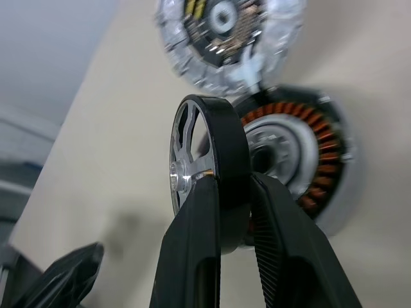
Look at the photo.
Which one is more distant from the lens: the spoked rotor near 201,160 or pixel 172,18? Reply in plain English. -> Measured from the camera, the farther of the spoked rotor near 201,160 and pixel 172,18 is pixel 172,18.
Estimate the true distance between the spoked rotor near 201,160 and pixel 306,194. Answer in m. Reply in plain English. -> The estimated distance from pixel 306,194 to the spoked rotor near 201,160 is 0.051 m.
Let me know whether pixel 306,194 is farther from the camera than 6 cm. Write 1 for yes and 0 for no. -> 1
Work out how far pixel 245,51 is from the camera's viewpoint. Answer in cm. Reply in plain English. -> Along the camera's viewing axis, pixel 245,51 is 14.9 cm out.
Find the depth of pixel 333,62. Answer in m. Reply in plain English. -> From the lens, pixel 333,62 is about 0.153 m away.
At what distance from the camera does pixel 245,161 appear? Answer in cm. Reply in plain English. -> Pixel 245,161 lies at roughly 9.2 cm from the camera.
